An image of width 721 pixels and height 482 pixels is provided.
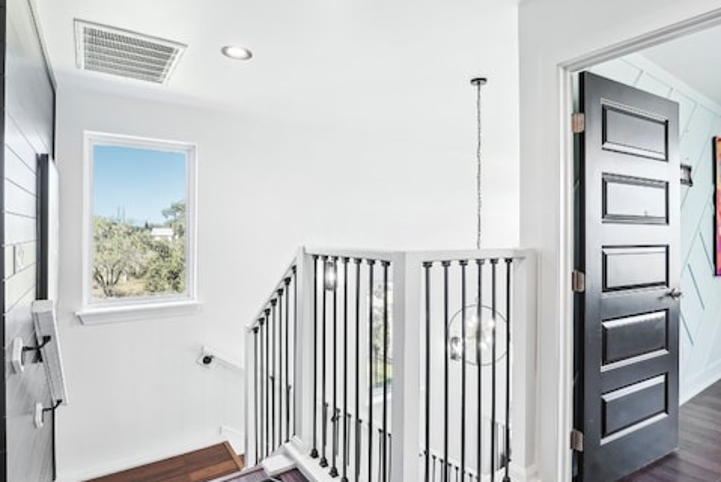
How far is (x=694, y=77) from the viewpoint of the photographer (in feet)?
10.5

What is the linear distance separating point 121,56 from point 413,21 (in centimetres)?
184

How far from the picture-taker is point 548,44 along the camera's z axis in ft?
6.95

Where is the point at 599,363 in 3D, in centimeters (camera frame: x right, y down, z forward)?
(120, 61, 217)

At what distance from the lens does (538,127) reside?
7.11 feet

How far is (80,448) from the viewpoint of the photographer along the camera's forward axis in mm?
3617

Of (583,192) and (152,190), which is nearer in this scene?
(583,192)

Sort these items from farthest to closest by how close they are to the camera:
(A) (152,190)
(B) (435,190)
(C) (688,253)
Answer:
1. (B) (435,190)
2. (A) (152,190)
3. (C) (688,253)

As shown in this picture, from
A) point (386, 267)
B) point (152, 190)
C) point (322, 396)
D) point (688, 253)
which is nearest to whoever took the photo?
point (386, 267)

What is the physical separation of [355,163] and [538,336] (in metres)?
3.18

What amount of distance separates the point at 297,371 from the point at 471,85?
7.83 ft

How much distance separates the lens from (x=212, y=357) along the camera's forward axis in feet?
13.4

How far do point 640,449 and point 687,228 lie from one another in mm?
1915

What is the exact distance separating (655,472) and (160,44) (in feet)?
12.3

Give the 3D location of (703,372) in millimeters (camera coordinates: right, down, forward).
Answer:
(2953, 1131, 3660)

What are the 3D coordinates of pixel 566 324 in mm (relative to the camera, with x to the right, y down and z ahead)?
(994, 401, 2090)

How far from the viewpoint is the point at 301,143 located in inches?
179

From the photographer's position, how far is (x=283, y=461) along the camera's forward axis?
2.49 m

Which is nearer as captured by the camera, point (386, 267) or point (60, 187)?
point (386, 267)

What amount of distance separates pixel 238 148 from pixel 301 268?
214 cm

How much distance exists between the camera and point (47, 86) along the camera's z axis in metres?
3.07

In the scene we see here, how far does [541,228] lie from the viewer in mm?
2157

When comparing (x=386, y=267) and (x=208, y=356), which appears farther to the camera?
(x=208, y=356)
